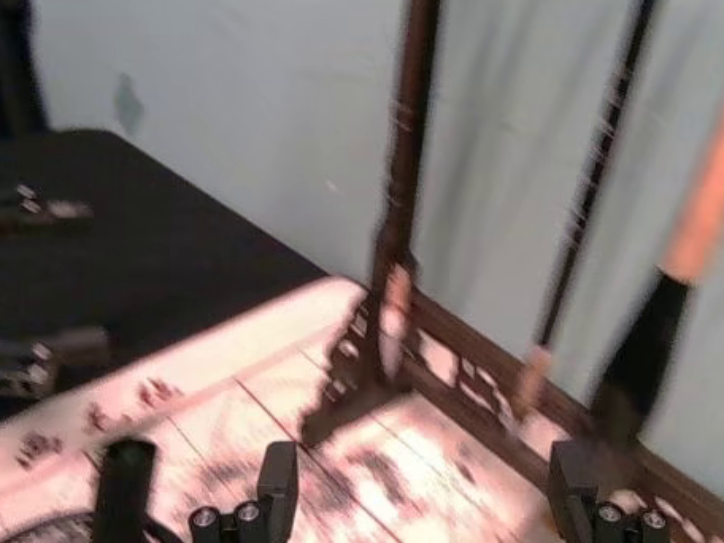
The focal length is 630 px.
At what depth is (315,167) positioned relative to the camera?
2.122 ft

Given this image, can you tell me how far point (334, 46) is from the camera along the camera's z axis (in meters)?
0.558

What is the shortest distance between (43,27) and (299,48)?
0.515 metres

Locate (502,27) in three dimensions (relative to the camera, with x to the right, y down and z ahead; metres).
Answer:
(0.100, -0.173, 0.435)

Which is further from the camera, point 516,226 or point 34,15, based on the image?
point 34,15

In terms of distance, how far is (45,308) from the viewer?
53.0 centimetres

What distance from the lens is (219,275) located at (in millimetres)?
578

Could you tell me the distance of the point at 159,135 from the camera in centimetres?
82.8

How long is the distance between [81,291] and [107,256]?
0.052 meters

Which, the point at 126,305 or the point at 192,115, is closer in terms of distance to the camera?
the point at 126,305

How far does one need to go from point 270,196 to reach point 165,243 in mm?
156

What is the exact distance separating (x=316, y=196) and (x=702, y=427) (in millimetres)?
420

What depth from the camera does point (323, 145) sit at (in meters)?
0.624

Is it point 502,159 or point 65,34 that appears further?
point 65,34

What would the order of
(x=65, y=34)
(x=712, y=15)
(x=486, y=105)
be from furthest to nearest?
(x=65, y=34), (x=486, y=105), (x=712, y=15)

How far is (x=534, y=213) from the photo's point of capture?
0.478 metres

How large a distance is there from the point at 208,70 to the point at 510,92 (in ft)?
1.246

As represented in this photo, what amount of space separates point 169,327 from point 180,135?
1.170 ft

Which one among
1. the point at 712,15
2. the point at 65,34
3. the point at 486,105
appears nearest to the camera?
the point at 712,15

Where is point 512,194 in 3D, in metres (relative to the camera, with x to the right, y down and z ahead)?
(0.118, -0.061, 0.486)

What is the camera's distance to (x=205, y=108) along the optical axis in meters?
0.732

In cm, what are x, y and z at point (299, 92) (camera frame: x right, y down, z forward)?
(-6.1, -17.6, 61.6)

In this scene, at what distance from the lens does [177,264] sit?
58.3cm
